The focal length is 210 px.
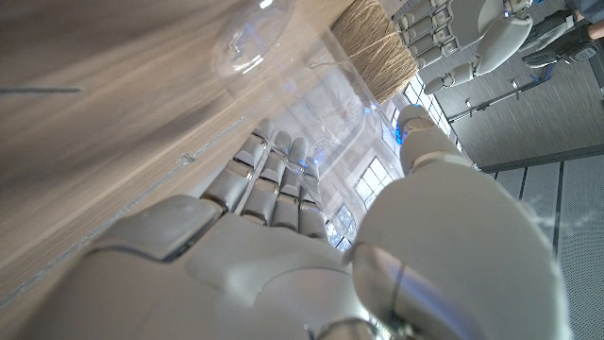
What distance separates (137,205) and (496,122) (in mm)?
2290

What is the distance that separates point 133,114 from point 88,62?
0.04m

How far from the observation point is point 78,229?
16.7 cm

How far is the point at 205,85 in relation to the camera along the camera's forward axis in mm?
132

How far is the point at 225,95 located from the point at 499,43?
1.257 ft

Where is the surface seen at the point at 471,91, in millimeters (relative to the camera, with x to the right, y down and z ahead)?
(1298, -624, 1643)

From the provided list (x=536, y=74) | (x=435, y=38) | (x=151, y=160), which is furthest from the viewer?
(x=536, y=74)

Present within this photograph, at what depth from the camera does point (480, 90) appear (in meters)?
1.60

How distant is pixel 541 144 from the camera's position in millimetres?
1614

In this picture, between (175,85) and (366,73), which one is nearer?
(175,85)

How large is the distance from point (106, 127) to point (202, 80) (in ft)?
0.17

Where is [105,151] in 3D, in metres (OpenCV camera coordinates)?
(-0.104, -0.012, 0.109)

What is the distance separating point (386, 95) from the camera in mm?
258

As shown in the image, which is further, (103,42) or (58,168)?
(58,168)

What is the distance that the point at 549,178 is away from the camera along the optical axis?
1.56m

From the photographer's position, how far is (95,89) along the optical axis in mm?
74

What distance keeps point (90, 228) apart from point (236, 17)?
208 mm

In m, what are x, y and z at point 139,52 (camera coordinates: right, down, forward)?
(-0.060, -0.042, 0.076)

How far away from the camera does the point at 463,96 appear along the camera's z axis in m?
1.70

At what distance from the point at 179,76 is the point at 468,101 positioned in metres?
2.17

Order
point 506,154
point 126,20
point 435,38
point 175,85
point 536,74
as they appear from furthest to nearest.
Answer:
point 506,154 → point 536,74 → point 435,38 → point 175,85 → point 126,20

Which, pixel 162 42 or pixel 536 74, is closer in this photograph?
pixel 162 42

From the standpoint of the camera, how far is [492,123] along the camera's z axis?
1.71m
